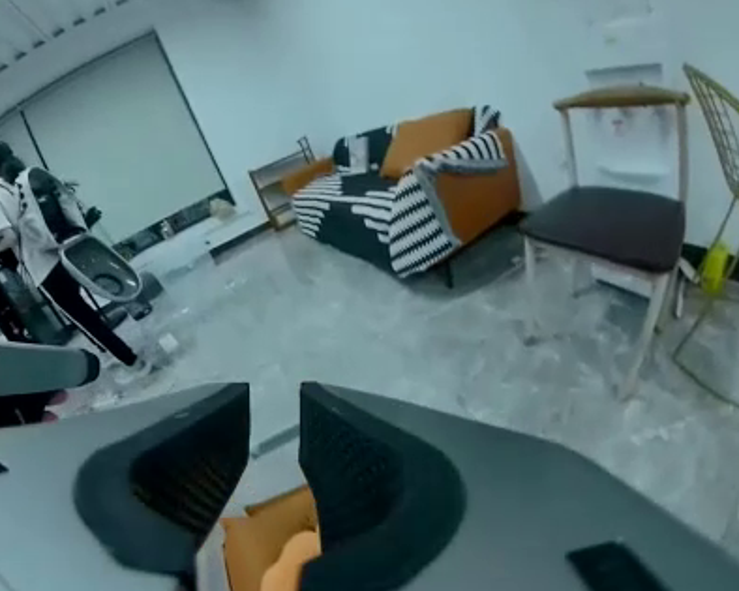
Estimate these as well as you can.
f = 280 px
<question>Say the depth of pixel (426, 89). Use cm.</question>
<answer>The camera is 142.1 cm from pixel (426, 89).</answer>
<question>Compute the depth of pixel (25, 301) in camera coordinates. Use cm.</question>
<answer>I'd say 148.3 cm.</answer>
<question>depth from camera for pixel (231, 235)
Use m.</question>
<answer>Close to 2.748 m.</answer>
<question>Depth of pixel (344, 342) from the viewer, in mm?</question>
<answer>I'd estimate 1224 mm.</answer>
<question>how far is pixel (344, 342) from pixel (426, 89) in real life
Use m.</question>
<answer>Around 1.439 m.</answer>
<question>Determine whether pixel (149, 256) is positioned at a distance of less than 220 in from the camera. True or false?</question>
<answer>True</answer>
